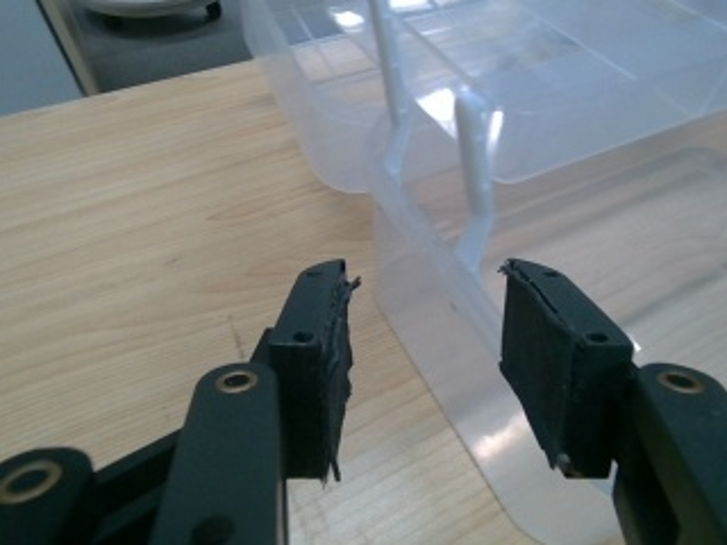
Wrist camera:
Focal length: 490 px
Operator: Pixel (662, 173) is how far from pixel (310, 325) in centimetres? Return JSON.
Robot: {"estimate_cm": 37.2}
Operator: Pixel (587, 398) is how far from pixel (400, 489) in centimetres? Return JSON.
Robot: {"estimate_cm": 16.7}
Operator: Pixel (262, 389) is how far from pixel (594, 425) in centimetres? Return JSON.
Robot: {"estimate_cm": 5.1}
